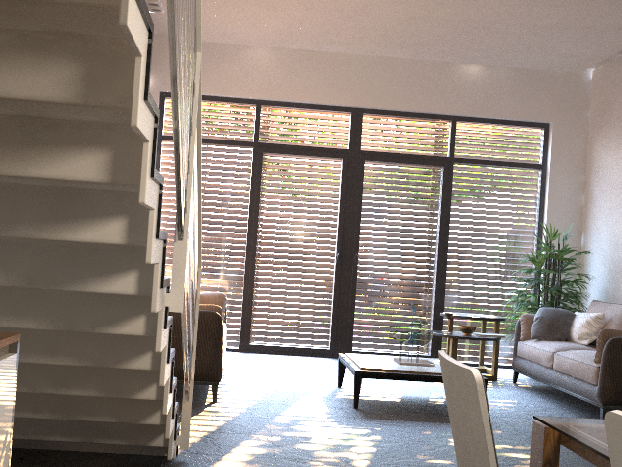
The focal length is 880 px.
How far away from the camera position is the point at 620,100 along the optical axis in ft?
31.1

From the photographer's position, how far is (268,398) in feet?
22.8

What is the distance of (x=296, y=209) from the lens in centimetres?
1017

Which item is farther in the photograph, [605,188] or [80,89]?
[605,188]

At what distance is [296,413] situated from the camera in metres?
6.36

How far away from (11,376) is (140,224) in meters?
0.71

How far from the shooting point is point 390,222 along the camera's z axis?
10255mm

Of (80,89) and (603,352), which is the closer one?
(80,89)

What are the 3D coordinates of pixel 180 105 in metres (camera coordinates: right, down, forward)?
(-0.40, -0.40, 2.71)

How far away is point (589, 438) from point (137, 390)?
220cm

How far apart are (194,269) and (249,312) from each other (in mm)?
5750

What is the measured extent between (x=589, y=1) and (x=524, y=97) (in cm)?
293

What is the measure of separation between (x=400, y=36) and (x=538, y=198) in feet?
9.26

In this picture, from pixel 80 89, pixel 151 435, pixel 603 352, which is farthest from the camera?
pixel 603 352

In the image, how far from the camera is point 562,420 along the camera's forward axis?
2.55 metres

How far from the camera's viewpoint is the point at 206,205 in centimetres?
1008

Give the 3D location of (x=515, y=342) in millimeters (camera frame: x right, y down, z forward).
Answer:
(2091, 1118, 8973)

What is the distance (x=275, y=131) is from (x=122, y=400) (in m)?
6.34

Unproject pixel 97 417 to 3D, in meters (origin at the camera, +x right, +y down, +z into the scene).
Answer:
(-1.02, 0.88, 4.15)

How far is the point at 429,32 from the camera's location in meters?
8.62

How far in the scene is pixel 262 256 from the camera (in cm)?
1012

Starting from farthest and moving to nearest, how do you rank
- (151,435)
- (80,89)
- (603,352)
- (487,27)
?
1. (487,27)
2. (603,352)
3. (151,435)
4. (80,89)
